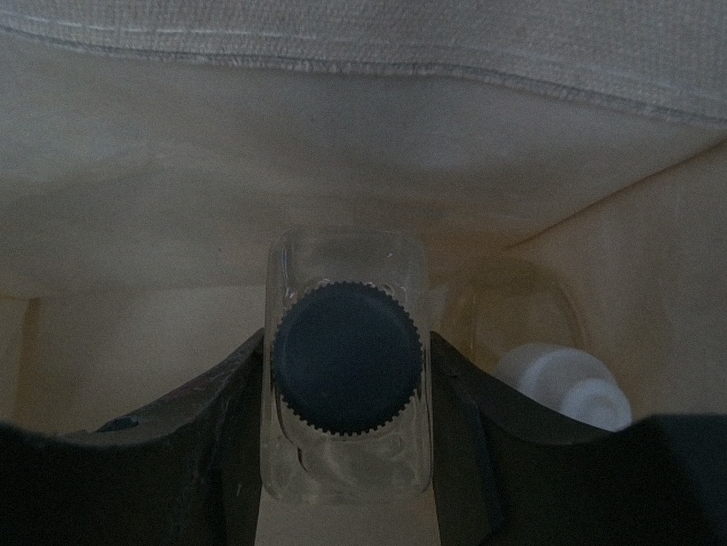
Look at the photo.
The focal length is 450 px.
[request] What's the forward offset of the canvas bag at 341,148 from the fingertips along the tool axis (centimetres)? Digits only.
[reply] 2.0
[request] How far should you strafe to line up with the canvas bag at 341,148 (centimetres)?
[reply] left by 0.2
